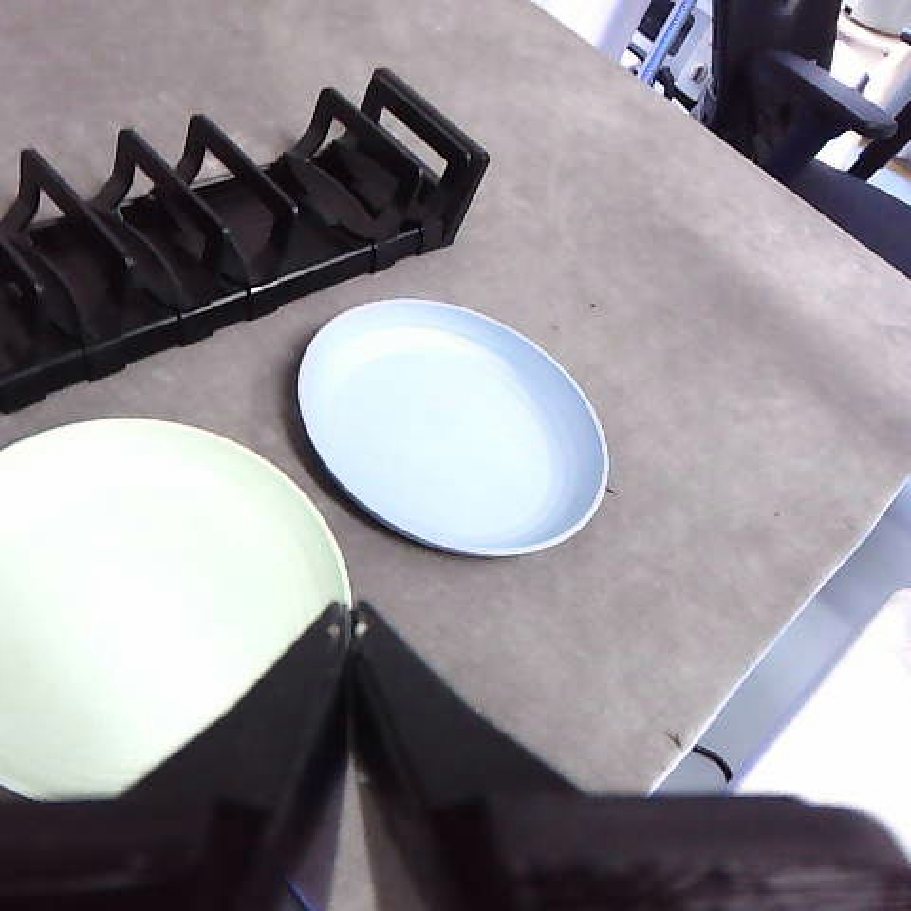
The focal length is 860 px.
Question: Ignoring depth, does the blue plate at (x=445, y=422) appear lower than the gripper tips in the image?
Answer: no

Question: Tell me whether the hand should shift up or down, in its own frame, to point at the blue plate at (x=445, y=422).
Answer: down

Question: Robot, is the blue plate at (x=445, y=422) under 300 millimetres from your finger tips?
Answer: no

